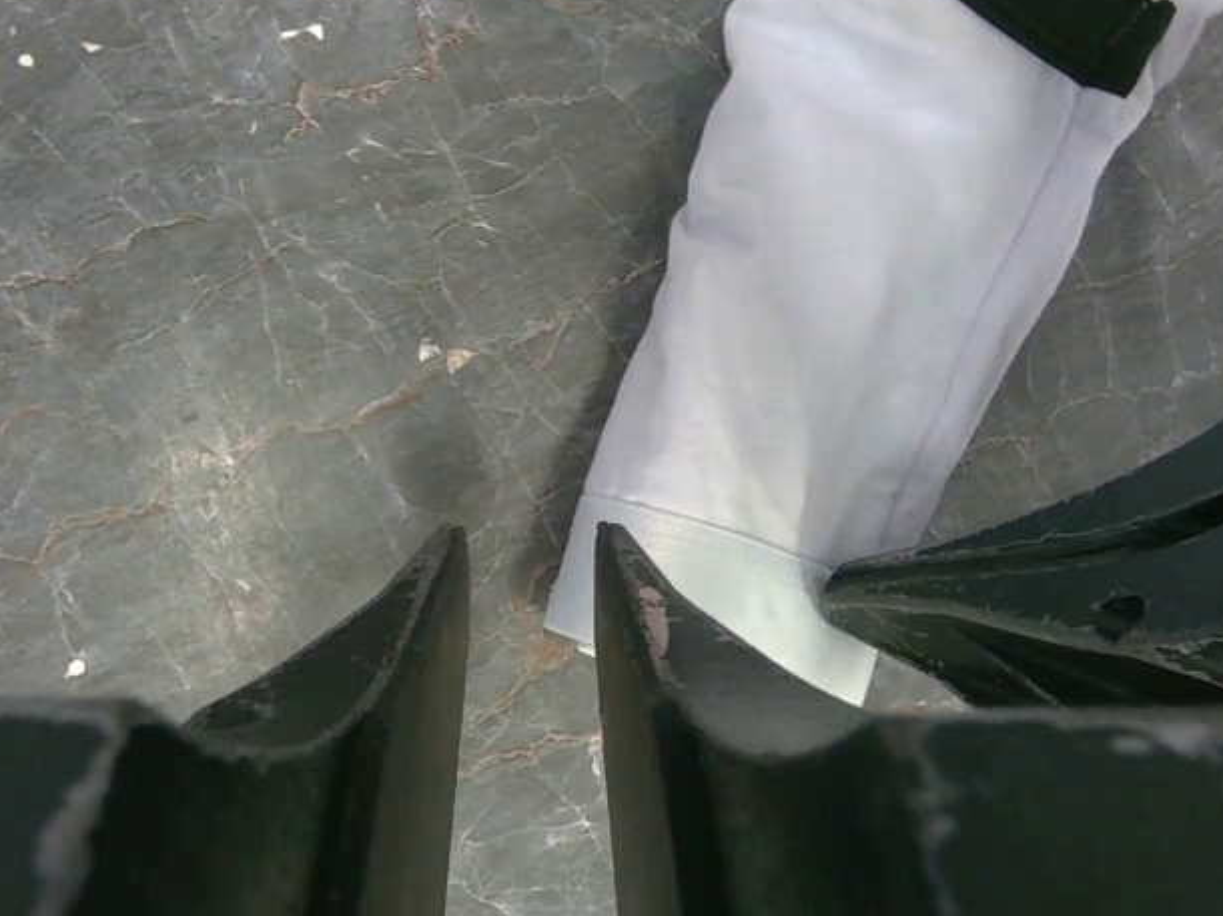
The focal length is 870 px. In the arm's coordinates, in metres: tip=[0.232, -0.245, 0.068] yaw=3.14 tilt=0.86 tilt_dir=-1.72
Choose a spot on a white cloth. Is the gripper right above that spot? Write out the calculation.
White cloth: at (907, 149)
Going straight down, the gripper lands at: (493, 507)
Gap right in the image ≈ 0.092 m
Gap up in the image ≈ 0.080 m
Image right, in the arm's axes = (cos(yaw), sin(yaw)) = (cos(3.14), sin(3.14)) = (-1.000, 0.002)
Image up, in the arm's axes = (-sin(yaw), cos(yaw)) = (-0.002, -1.000)
Move = gap right · image right + gap up · image up = 0.092 · (-1.000, 0.002) + 0.080 · (-0.002, -1.000) = (-0.092, -0.080) m
New position = tip + move = (0.232, -0.245) + (-0.092, -0.080) = (0.140, -0.325) m
Length of the move = √((-0.092)² + (-0.080)²) = 0.122 m
Lined up (within 0.02 m)? 0.122 ≥ 0.02, so no
